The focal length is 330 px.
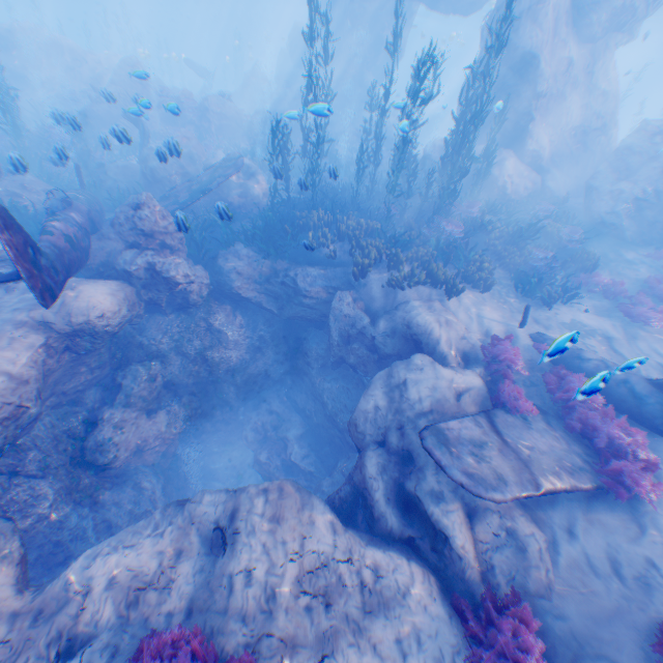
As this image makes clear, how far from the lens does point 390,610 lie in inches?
211

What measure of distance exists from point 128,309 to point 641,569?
40.3ft

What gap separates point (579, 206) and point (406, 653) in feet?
71.3

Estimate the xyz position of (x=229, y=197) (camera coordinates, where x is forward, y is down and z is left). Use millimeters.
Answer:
(14961, -6055, 4605)

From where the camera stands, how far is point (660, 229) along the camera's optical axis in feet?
51.7

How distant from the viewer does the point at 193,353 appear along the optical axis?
11.4m

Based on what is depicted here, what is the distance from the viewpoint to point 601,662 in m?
4.75

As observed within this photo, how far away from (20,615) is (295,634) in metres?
4.22

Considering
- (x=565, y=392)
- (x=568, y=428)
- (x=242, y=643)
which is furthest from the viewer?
(x=565, y=392)

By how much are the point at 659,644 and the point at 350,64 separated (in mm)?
35562

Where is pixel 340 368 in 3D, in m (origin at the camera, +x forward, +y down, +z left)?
(12.49, 1.39, -0.33)

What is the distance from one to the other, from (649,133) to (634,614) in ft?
73.1

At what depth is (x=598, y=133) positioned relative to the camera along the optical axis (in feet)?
62.6

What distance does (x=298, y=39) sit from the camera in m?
32.0

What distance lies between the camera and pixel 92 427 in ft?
30.9

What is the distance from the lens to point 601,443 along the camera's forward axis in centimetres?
718

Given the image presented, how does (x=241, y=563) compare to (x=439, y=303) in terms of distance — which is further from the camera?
(x=439, y=303)

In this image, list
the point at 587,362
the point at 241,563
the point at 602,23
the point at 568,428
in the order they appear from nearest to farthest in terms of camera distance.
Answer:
the point at 241,563
the point at 568,428
the point at 587,362
the point at 602,23

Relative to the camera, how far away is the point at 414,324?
970 cm

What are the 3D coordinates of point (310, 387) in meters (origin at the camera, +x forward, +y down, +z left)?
(13.10, 2.23, 0.84)

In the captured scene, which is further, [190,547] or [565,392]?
[565,392]

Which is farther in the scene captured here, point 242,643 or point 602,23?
point 602,23

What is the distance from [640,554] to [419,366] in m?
5.25
